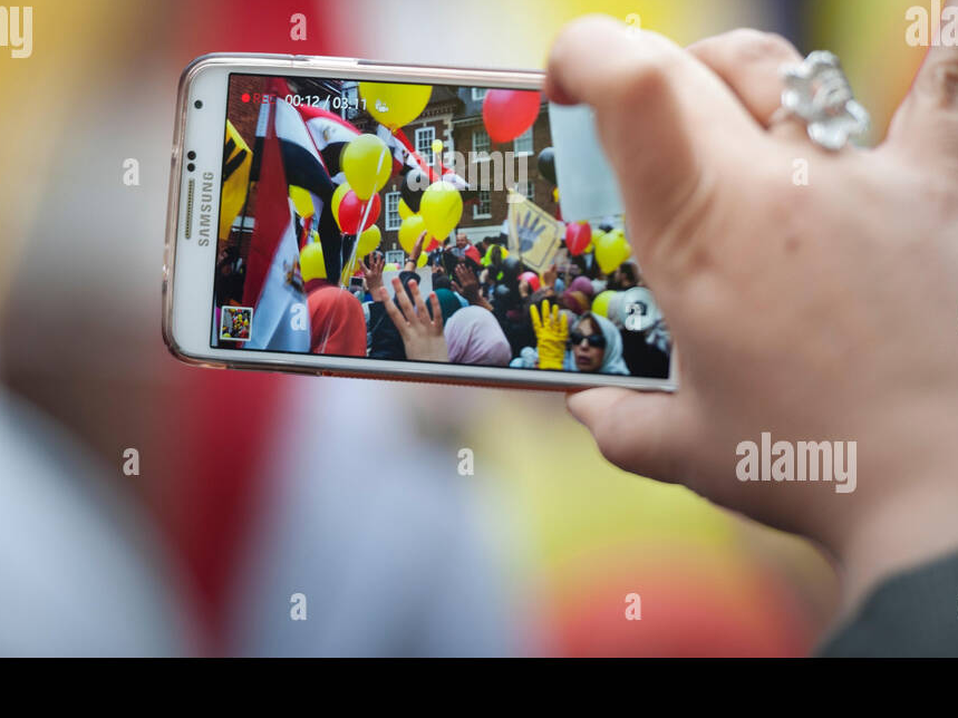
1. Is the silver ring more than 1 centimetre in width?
yep
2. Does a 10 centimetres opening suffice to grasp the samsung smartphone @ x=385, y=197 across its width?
yep
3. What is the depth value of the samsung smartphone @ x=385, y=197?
29.9 centimetres
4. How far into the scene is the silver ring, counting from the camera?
25.4 centimetres
